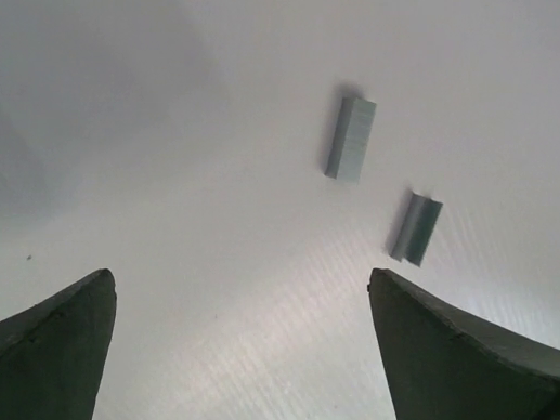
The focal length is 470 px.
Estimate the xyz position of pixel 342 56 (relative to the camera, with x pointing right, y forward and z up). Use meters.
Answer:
(0.026, 0.200, 0.064)

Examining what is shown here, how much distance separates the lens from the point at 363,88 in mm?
207

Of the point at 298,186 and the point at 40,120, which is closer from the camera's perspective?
the point at 40,120

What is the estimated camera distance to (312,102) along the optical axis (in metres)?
0.20

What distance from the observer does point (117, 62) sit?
0.537 feet

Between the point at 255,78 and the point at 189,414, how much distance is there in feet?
0.49

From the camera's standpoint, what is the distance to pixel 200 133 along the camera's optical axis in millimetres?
181

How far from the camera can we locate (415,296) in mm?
117

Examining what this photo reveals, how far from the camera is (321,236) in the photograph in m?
0.21

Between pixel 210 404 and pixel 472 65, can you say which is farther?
pixel 472 65

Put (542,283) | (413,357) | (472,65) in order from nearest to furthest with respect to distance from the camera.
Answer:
(413,357), (472,65), (542,283)

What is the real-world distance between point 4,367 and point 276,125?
140 mm

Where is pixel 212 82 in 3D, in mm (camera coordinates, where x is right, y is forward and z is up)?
(-26, 179, 49)

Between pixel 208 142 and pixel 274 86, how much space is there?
35 millimetres

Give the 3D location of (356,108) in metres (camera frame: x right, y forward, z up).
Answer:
(0.032, 0.200, 0.042)

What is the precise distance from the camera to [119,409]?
190mm

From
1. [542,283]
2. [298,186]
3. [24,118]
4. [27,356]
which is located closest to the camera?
[27,356]

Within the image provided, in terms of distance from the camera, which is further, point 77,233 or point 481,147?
point 481,147

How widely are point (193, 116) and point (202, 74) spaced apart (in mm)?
16

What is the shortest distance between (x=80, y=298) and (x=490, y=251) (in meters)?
0.22

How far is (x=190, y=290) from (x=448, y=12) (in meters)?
0.17

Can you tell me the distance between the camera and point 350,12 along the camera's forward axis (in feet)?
0.65

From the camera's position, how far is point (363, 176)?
21.6 centimetres
